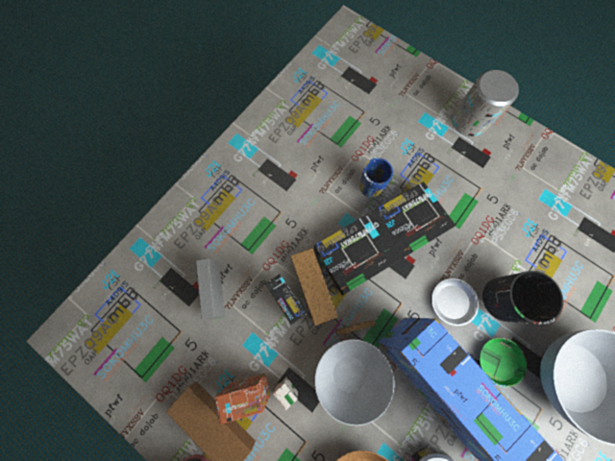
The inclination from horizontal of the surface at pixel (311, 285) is 0 degrees.
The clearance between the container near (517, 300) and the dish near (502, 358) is 0.03 m.
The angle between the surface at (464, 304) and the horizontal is 2 degrees.
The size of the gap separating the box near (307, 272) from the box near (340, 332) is 0.02 m.
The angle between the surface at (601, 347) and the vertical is 31 degrees.
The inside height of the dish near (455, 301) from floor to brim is 0.01 m.
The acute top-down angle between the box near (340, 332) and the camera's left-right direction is 14 degrees.
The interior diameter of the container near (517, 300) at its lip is 0.08 m.
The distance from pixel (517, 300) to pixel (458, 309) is 0.10 m.
